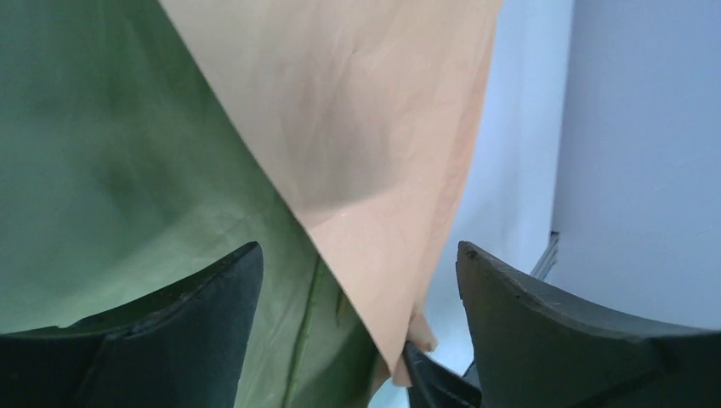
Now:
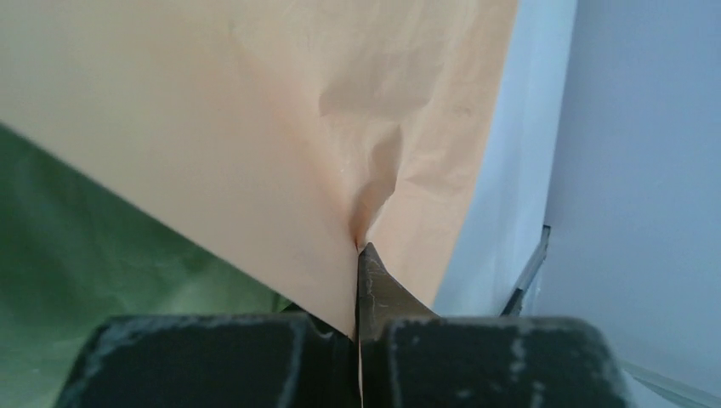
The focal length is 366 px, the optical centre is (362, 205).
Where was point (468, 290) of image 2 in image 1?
hidden
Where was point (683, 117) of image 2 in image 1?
[677, 127]
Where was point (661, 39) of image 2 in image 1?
[651, 57]
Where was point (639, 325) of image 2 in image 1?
hidden
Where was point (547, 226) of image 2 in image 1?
[554, 232]
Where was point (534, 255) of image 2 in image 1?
[542, 259]
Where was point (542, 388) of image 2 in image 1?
on the gripper
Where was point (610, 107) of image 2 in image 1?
[608, 119]
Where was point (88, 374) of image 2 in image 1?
on the gripper
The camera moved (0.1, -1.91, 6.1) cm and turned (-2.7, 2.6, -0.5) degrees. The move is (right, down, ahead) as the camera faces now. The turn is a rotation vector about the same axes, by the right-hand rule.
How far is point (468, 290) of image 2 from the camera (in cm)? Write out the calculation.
Same point in image 1: hidden, so can't triangulate
Depth by eye ≈ 42.4 cm
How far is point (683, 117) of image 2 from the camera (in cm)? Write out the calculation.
Same point in image 1: (677, 127)
Lens distortion: small
With the camera's turn undone = (677, 127) rotated by (2.7, -2.6, 0.5) degrees = (653, 115)
Disparity in x = 653 - 683 = -30 px
Pixels from centre = 653 - 362 = 291 px
Depth = (focal length * move right - pixels from centre * move ahead) / disparity = (366 * 0.1 - 291 * 6.1) / (-30) = (36.6 - 1775.1) / (-30) = -1738.5 / (-30) = 58.0 cm
